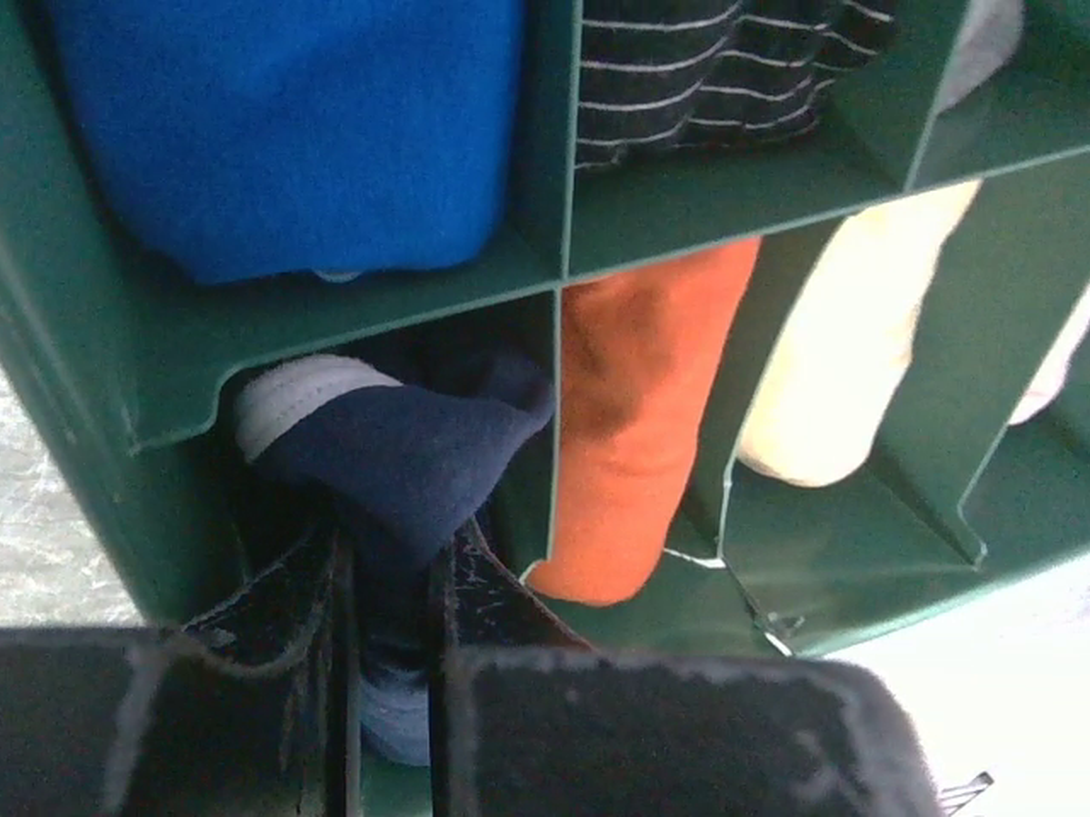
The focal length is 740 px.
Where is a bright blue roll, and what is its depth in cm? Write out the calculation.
Location: (297, 123)
Edge pixels: (86, 142), (508, 142)
Span in the image = 508 - 86 = 422 px
True span ≈ 5.1 cm
Depth = focal length × true span / span in the image = 740 × 5.1 / 422 = 8.9 cm
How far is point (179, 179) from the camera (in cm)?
8.7
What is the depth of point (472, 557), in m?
0.10
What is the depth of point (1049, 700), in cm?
68.1
